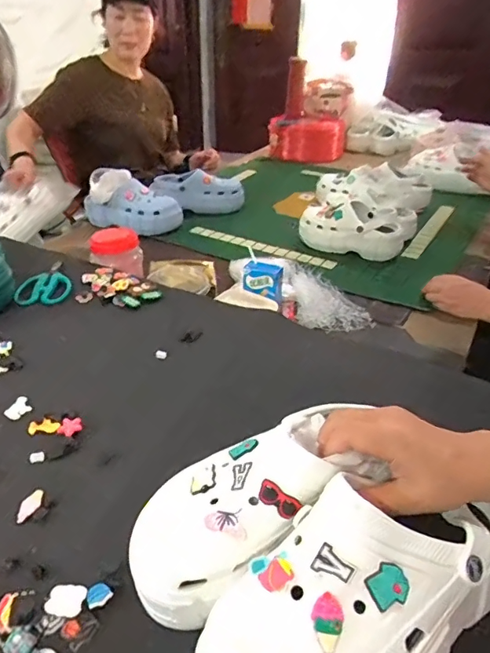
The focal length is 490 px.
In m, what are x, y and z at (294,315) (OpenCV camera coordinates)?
(0.095, -0.020, 0.933)

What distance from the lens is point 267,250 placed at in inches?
47.32

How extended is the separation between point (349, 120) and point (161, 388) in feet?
5.97

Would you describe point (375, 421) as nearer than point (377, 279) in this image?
Yes

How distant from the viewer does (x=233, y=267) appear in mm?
1078

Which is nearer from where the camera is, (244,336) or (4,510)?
(4,510)

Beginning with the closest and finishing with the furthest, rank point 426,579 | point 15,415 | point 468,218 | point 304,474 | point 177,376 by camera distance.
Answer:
point 426,579
point 304,474
point 15,415
point 177,376
point 468,218

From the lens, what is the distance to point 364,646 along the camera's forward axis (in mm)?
277

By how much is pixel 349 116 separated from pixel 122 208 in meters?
1.22

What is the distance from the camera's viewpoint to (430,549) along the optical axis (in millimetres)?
316

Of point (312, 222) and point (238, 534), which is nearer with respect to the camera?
point (238, 534)

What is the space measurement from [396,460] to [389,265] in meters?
0.89

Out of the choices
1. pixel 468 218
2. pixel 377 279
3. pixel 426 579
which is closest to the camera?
pixel 426 579

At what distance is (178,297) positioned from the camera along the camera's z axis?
77.0 cm

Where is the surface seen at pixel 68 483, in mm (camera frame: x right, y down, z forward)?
(-170, 151, 471)

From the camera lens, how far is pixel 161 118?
185.7 cm

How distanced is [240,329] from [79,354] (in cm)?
21.6

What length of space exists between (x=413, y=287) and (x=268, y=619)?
1007mm

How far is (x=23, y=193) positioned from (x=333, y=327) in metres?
0.96

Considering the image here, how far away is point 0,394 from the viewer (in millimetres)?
576

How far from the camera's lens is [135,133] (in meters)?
1.91

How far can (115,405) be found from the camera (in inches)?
21.91

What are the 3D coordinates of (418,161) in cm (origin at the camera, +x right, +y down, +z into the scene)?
(57.9, -55.3, 163.7)
